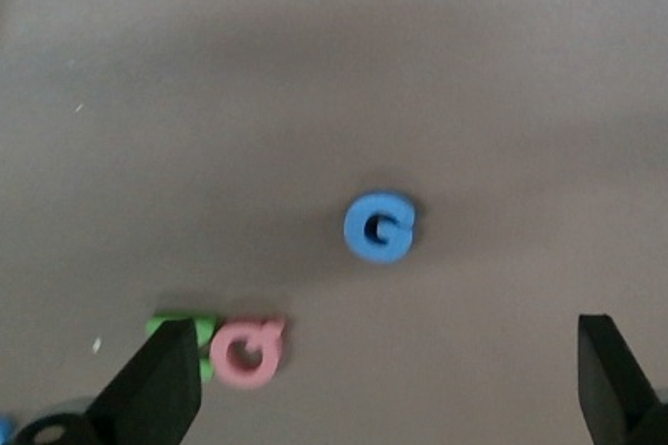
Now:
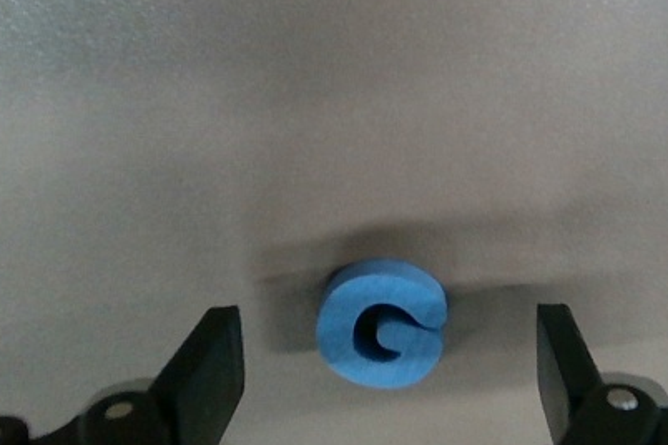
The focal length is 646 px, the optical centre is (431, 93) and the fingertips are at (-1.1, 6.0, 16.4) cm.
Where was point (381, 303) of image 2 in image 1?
[378, 213]
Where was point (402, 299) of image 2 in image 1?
[389, 211]
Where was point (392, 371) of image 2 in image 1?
[385, 251]
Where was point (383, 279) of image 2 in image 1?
[379, 200]
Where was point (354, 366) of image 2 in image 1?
[364, 248]
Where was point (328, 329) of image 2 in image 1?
[349, 228]
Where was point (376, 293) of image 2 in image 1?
[375, 207]
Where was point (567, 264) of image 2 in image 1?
[521, 191]
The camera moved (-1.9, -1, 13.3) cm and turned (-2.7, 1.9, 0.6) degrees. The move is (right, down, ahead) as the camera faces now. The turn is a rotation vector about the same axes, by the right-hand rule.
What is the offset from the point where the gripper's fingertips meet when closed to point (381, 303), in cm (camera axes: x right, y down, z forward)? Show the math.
Match in image 1: (378, 213)
Lens distortion: small
With the camera's turn undone = (378, 213) rotated by (2.7, -1.9, -0.6) degrees = (358, 183)
Parallax in y = 183 - 303 = -120 px
Pixels from centre = 183 - 93 = 90 px
Depth = (focal length · move down - pixels from centre · move ahead) / parallax = (646 · (-1) - 90 · 13.3) / (-120) = (-646 - 1197) / (-120) = -1843 / (-120) = 15.4 cm
Right of the camera = (x - centre x) · depth / focal length = (381 - 431) · 15.4 / 646 = -1.2 cm
Down from the camera = (y - centre y) · depth / focal length = (303 - 93) · 15.4 / 646 = 5.0 cm
From the fingertips = (right, down, depth) - fingertips = (-1.2, 5.0, 15.4) - (-1.1, 6.0, 16.4) = (-0.1, -1.0, -1.0) cm
Between the fingers? maybe
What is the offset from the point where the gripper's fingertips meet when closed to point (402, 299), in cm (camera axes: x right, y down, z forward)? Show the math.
Match in image 1: (389, 211)
Lens distortion: small
With the camera's turn undone = (389, 211) rotated by (2.7, -1.9, -0.6) degrees = (369, 181)
Parallax in y = 181 - 299 = -118 px
Pixels from centre = 181 - 93 = 88 px
Depth = (focal length · move down - pixels from centre · move ahead) / parallax = (646 · (-1) - 88 · 13.3) / (-118) = (-646 - 1170.4) / (-118) = -1816.4 / (-118) = 15.4 cm
Right of the camera = (x - centre x) · depth / focal length = (402 - 431) · 15.4 / 646 = -0.7 cm
Down from the camera = (y - centre y) · depth / focal length = (299 - 93) · 15.4 / 646 = 4.9 cm
From the fingertips = (right, down, depth) - fingertips = (-0.7, 4.9, 15.4) - (-1.1, 6.0, 16.4) = (0.4, -1.1, -1.0) cm
Between the fingers? maybe
